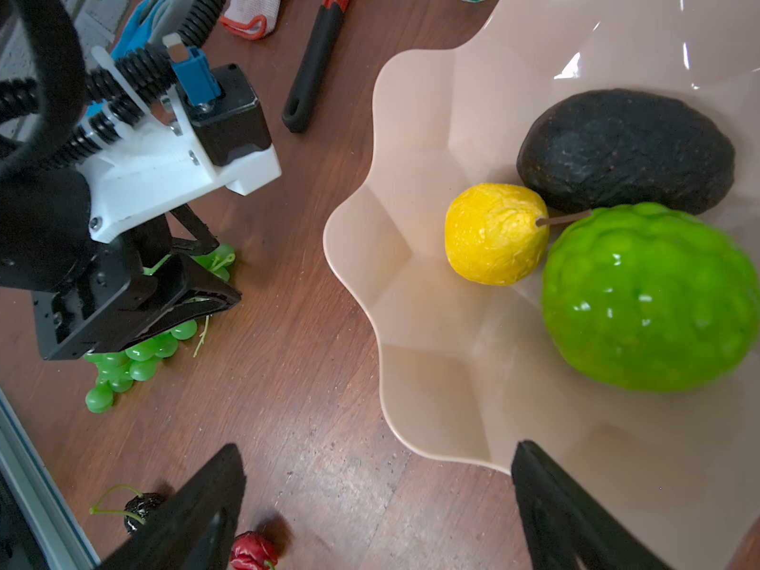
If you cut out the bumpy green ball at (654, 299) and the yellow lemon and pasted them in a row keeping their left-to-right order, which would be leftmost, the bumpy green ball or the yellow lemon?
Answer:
The yellow lemon
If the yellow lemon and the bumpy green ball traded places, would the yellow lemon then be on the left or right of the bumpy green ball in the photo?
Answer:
Right
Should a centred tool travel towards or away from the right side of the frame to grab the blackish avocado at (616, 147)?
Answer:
Towards
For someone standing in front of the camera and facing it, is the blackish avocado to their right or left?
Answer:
Left
